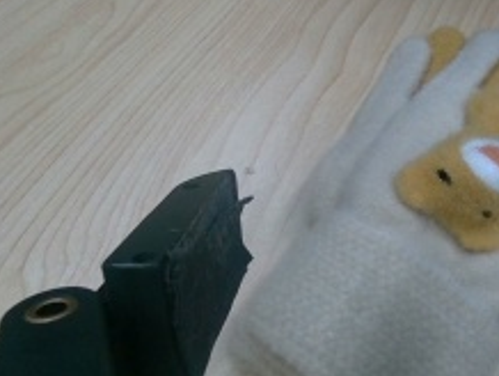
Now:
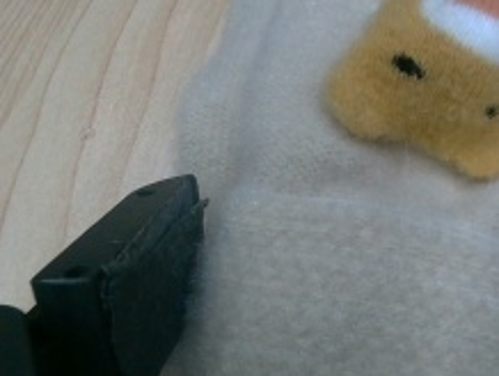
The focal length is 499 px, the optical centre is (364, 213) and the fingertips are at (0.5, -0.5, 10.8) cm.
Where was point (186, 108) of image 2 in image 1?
[321, 166]
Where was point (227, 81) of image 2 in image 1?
[350, 155]
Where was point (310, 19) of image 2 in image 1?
[405, 134]
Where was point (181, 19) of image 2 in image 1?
[322, 109]
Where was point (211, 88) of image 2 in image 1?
[340, 157]
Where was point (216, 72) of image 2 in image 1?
[345, 149]
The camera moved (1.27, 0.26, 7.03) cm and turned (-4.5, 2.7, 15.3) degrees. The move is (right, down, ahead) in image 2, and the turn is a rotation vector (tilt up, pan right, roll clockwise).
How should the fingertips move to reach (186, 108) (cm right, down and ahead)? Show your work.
In image 1: (321, 166)
Lens distortion: small
With the camera's turn undone = (321, 166) rotated by (4.5, -2.7, -15.3) degrees = (281, 143)
Shift in x = 281 - 186 = 95 px
Pixels from centre = 281 - 364 = -83 px
Depth = (focal length × move right - pixels from centre × move ahead) / shift = (499 × 1.27 - (-83) × 7.03) / 95 = (633.73 - (-583.49)) / 95 = 1217.22 / 95 = 12.8 cm
Right of the camera = (x - centre x) × depth / focal length = (186 - 364) × 12.8 / 499 = -4.6 cm
Down from the camera = (y - centre y) × depth / focal length = (108 - 213) × 12.8 / 499 = -2.7 cm
Offset = (right, down, depth) - fingertips = (-4.6, -2.7, 12.8) - (0.5, -0.5, 10.8) = (-5.1, -2.2, 2.0) cm
Is that point where the fingertips would close? no
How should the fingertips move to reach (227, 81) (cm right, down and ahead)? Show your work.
In image 1: (350, 155)
Lens distortion: small
With the camera's turn undone = (350, 155) rotated by (4.5, -2.7, -15.3) degrees = (306, 124)
Shift in x = 306 - 227 = 79 px
Pixels from centre = 306 - 364 = -58 px
Depth = (focal length × move right - pixels from centre × move ahead) / shift = (499 × 1.27 - (-58) × 7.03) / 79 = (633.73 - (-407.74)) / 79 = 1041.47 / 79 = 13.2 cm
Right of the camera = (x - centre x) × depth / focal length = (227 - 364) × 13.2 / 499 = -3.6 cm
Down from the camera = (y - centre y) × depth / focal length = (81 - 213) × 13.2 / 499 = -3.5 cm
Offset = (right, down, depth) - fingertips = (-3.6, -3.5, 13.2) - (0.5, -0.5, 10.8) = (-4.1, -3.0, 2.4) cm
Is that point where the fingertips would close? no
